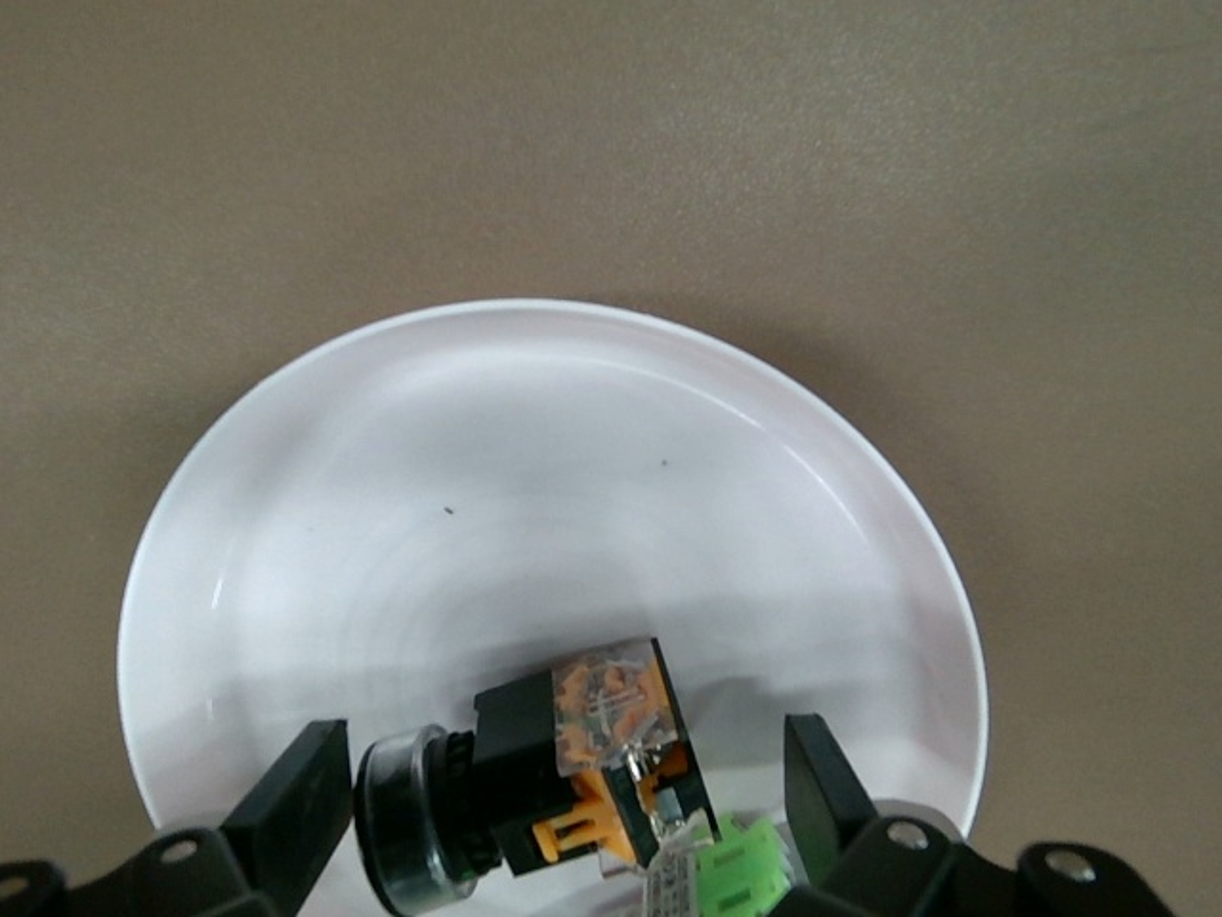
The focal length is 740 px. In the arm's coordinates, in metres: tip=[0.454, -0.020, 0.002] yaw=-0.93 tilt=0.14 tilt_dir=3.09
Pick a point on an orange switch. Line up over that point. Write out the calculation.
Orange switch: at (554, 765)
Spot straight below the gripper: (566, 730)
Error right in the image ≈ 0.001 m
Error up in the image ≈ 0.008 m, after correcting for the viewing angle (in raw pixels, the point is below the landing spot)
Image right, in the arm's axes = (cos(yaw), sin(yaw)) = (cos(-0.93), sin(-0.93)) = (0.598, -0.802)
Image up, in the arm's axes = (-sin(yaw), cos(yaw)) = (0.802, 0.598)
Move = error right × image right + error up × image up = 0.001 × (0.598, -0.802) + 0.008 × (0.802, 0.598) = (0.007, 0.004) m
New position = tip + move = (0.454, -0.020) + (0.007, 0.004) = (0.461, -0.016) m
Length of the move = √(0.007² + 0.004²) = 0.008 m
Lined up before the move (within 0.02 m)? 0.008 < 0.02, so yes
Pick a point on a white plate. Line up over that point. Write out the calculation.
White plate: at (573, 478)
Spot straight below the gripper: (566, 730)
Error right in the image ≈ 0.002 m
Error up in the image ≈ 0.056 m
Image right, in the arm's axes = (cos(yaw), sin(yaw)) = (cos(-0.93), sin(-0.93)) = (0.598, -0.802)
Image up, in the arm's axes = (-sin(yaw), cos(yaw)) = (0.802, 0.598)
Move = error right × image right + error up × image up = 0.002 × (0.598, -0.802) + 0.056 × (0.802, 0.598) = (0.046, 0.032) m
New position = tip + move = (0.454, -0.020) + (0.046, 0.032) = (0.500, 0.012) m
Length of the move = √(0.046² + 0.032²) = 0.056 m
Lined up before the move (within 0.02 m)? 0.056 ≥ 0.02, so no
